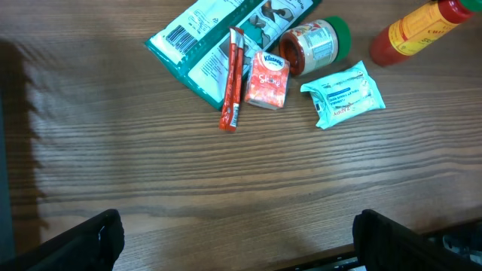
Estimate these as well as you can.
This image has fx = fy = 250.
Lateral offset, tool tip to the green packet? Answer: left: 0.073 m
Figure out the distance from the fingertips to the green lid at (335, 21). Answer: roughly 0.341 m
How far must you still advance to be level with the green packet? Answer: roughly 0.295 m
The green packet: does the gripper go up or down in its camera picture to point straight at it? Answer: up
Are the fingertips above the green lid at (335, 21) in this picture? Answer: no
